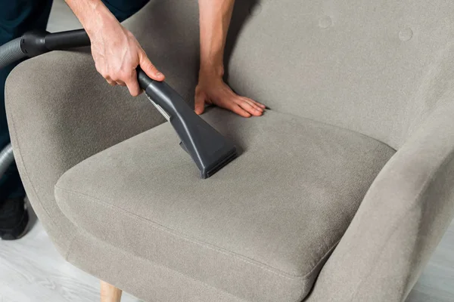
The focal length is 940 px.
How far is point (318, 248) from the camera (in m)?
1.28
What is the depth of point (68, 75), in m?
1.54
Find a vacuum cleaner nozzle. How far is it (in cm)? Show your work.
Pixel: (190, 127)
Edge pixels: (138, 69), (224, 165)
Apparent span = √((224 - 138)² + (165 - 69)²) = 129 px
Real span ≈ 20.0 cm
Distance = focal length · real span / apparent span = 940 · 20.0 / 129 = 145.7 cm
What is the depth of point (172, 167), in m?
1.43
